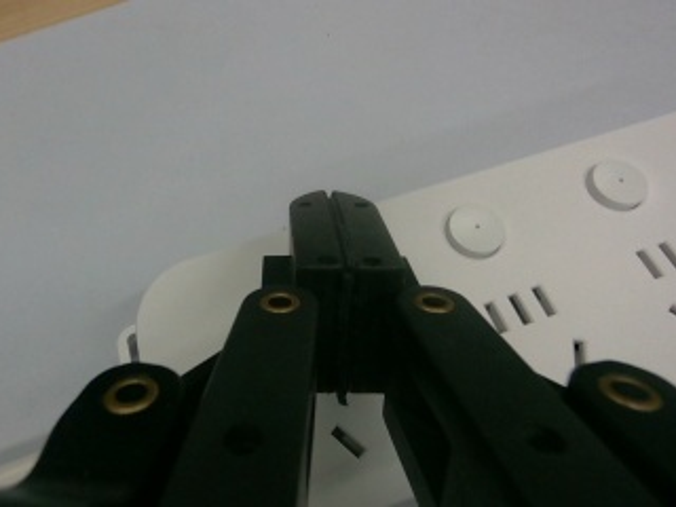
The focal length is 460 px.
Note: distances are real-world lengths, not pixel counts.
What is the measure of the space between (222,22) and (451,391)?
20.5 cm

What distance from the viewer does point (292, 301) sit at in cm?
7.5

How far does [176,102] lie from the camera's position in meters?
0.183

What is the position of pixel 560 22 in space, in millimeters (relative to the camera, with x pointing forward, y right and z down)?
(215, 100, -104)

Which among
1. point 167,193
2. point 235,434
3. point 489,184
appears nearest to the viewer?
point 235,434

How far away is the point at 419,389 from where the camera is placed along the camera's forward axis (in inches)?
2.70

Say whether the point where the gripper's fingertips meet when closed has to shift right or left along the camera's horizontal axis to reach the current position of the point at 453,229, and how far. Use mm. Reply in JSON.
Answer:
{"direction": "right", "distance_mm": 30}

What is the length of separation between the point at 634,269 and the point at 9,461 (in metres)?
0.174

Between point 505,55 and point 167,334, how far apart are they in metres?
0.181

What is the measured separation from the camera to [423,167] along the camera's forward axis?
17.1 centimetres

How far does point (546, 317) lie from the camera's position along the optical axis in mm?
112

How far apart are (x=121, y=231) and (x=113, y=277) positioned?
18 mm

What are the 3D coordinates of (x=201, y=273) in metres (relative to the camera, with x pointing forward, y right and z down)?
(0.113, -0.035, 0.005)

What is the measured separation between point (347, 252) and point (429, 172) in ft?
0.315

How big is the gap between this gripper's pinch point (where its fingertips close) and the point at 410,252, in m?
0.020

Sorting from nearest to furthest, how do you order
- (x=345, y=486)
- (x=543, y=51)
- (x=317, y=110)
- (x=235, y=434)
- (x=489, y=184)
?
(x=235, y=434) → (x=345, y=486) → (x=489, y=184) → (x=317, y=110) → (x=543, y=51)

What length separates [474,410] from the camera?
0.055 m

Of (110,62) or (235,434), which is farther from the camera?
(110,62)

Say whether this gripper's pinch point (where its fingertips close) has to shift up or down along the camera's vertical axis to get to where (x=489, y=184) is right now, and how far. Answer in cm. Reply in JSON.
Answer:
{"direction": "up", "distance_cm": 2.1}

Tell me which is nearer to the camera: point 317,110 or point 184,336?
point 184,336

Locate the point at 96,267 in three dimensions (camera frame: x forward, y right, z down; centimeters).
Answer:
(14.8, -8.2, 0.5)

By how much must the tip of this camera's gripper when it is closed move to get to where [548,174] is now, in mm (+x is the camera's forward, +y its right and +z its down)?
(19, 58, -24)

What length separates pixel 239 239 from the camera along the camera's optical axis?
0.154 meters

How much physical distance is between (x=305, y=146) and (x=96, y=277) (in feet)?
0.290

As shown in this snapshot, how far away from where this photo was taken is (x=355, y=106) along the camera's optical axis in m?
0.185

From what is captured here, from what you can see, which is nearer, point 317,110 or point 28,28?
point 317,110

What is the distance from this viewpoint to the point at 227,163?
0.557ft
